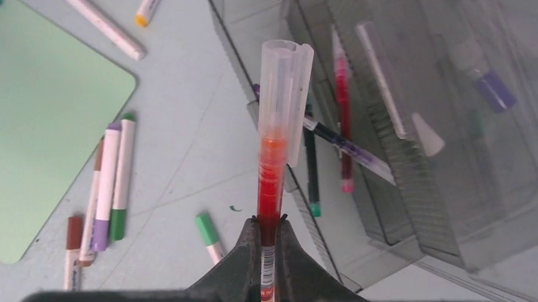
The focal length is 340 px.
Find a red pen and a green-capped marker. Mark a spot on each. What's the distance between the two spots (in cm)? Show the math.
Red pen: at (287, 58), depth: about 9.9 cm
Green-capped marker: at (119, 205), depth: about 32.4 cm
Difference in the image plane: about 15.9 cm
Depth difference = 32.4 - 9.9 = 22.5 cm
Straight-line distance = sqrt(difference in the image plane^2 + depth difference^2) = sqrt(15.9^2 + 22.5^2) = 27.6 cm
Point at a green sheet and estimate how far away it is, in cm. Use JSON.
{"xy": [31, 92], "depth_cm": 32.7}
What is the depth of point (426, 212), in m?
0.218
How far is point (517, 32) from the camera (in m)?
0.254
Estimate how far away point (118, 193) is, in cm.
32.3
